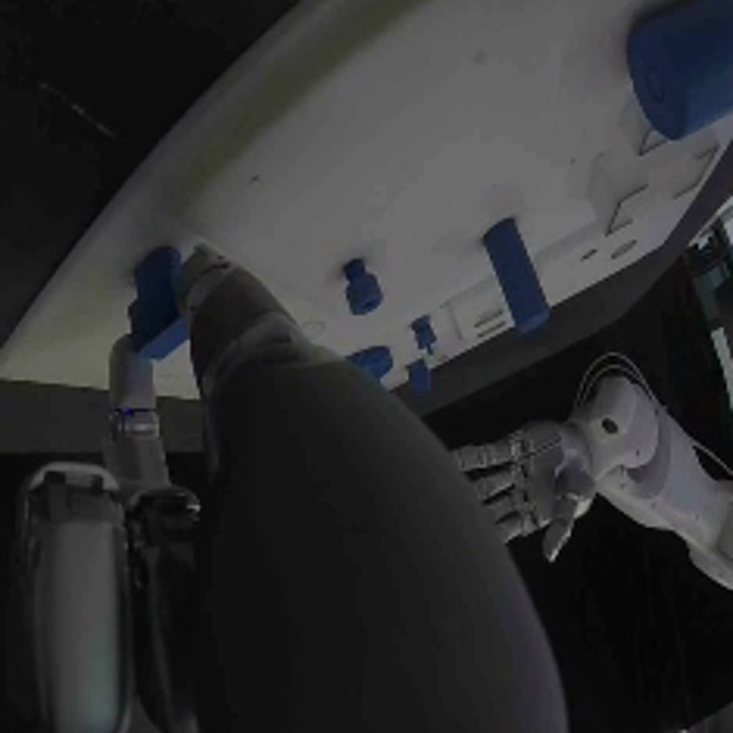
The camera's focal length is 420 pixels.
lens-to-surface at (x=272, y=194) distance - 112 millimetres
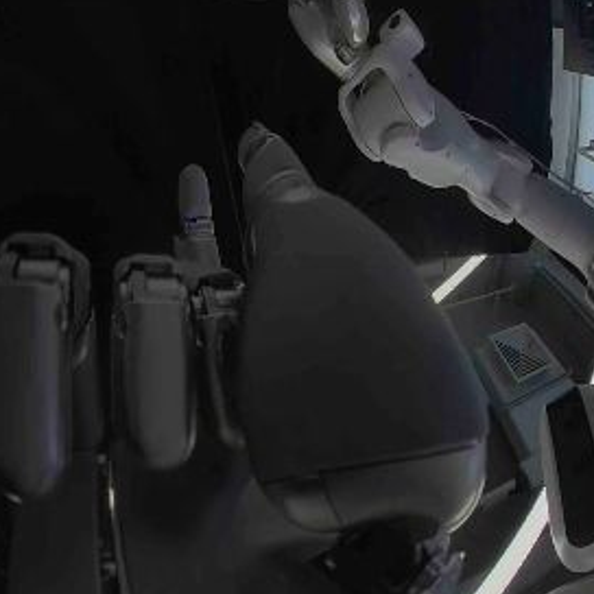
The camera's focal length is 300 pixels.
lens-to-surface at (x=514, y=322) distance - 2702 millimetres
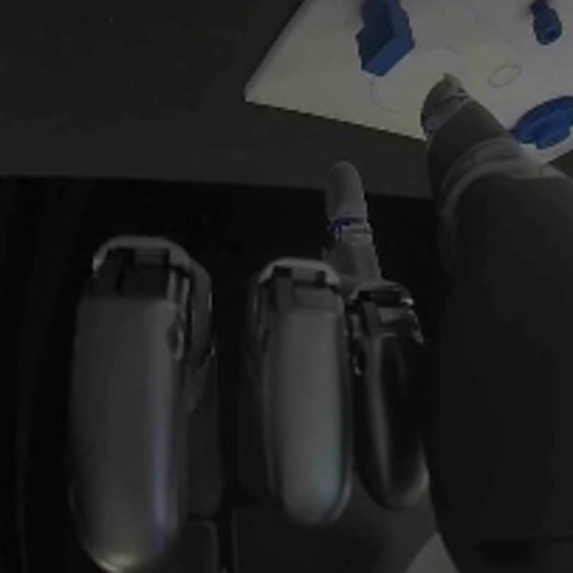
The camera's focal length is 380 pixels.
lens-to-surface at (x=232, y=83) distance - 199 millimetres
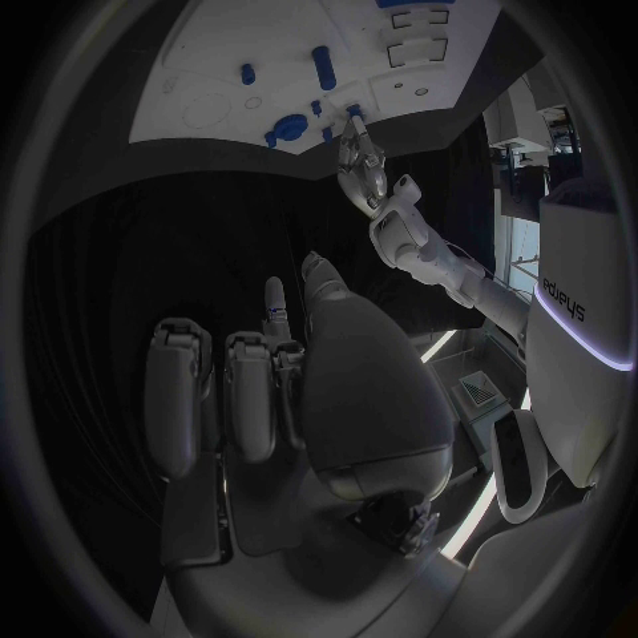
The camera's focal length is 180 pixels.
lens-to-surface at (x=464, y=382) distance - 2117 millimetres
